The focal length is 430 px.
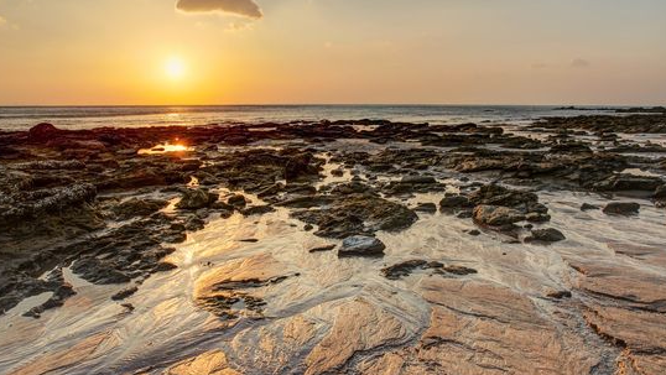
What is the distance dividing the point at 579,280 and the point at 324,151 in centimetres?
1886

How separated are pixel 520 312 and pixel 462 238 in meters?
2.97

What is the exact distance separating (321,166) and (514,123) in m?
39.6

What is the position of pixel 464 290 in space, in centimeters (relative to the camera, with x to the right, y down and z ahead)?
(174, 135, 558)

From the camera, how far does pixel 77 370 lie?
4.17m

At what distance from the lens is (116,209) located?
413 inches

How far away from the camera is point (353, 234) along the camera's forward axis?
26.6ft

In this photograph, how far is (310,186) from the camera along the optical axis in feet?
42.9

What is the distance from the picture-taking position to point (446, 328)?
15.1 ft

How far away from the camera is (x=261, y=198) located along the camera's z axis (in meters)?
11.9

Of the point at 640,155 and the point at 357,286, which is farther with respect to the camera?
the point at 640,155

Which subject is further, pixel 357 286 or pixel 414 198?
pixel 414 198

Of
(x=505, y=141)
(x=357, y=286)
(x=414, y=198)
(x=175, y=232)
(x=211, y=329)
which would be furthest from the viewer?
(x=505, y=141)

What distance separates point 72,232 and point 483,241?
7776 mm

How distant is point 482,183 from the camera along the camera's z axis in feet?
43.1

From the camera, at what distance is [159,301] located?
5.67 m

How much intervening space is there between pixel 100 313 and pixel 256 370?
2520 millimetres

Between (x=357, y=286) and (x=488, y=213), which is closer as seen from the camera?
(x=357, y=286)

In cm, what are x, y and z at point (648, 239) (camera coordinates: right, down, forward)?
(553, 91, 729)

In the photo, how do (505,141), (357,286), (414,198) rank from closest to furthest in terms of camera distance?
1. (357,286)
2. (414,198)
3. (505,141)

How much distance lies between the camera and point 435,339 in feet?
14.4

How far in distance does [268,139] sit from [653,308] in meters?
29.9

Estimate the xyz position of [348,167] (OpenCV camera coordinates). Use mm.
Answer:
(641, -809, 17441)
